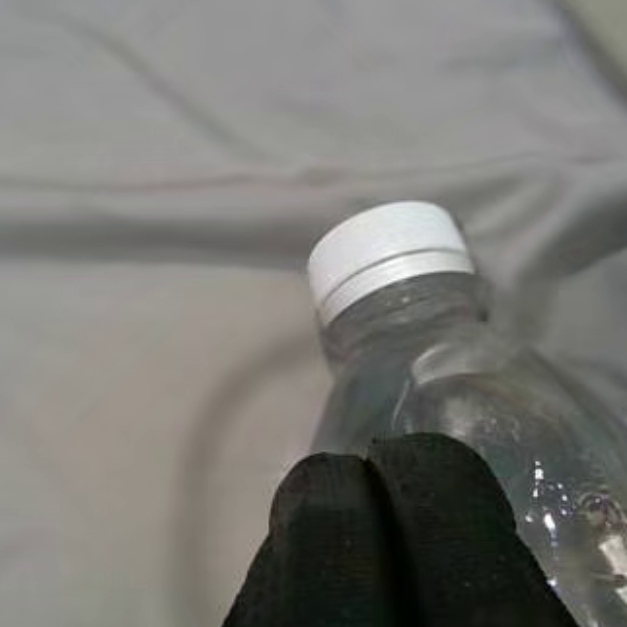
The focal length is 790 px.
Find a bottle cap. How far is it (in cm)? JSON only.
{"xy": [384, 244], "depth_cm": 13.2}
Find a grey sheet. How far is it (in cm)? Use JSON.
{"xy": [96, 215], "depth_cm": 14.5}
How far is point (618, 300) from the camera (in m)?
0.13
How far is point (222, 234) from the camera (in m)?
0.14
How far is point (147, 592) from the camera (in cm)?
13.1
